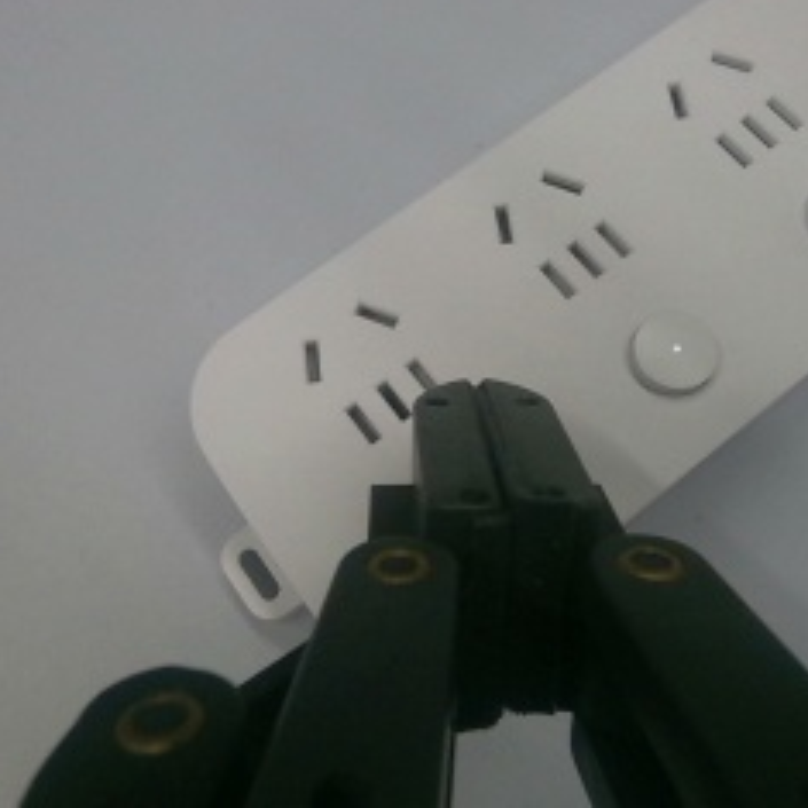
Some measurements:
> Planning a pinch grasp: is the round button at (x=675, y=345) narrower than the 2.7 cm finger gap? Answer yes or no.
Yes.
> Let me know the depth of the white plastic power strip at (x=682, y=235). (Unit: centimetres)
Approximately 13.0 cm.
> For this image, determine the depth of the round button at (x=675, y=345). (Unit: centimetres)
Approximately 12.4 cm.
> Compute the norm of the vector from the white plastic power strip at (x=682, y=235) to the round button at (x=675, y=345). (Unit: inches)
Approximately 0.8 in.
